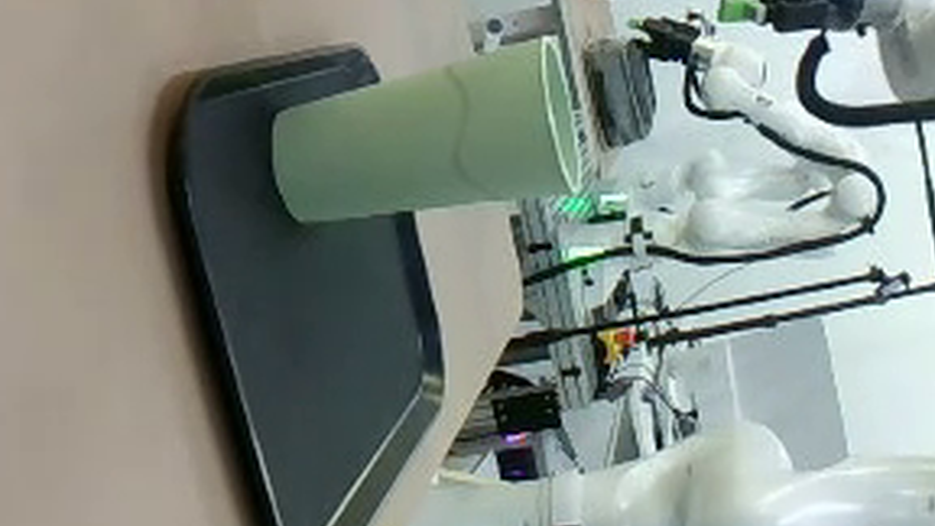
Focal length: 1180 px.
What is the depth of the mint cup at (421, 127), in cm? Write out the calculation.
Actual size ≈ 7.0 cm
Endpoints: (414, 74), (433, 206)
Apparent size = √((433 − 414)² + (206 − 74)²) = 133 px
Depth = focal length × actual size ÷ apparent size = 1180 × 7.0 ÷ 133 = 62.1 cm
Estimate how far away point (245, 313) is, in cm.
55.5
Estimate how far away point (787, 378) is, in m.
2.73
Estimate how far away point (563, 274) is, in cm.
251.4
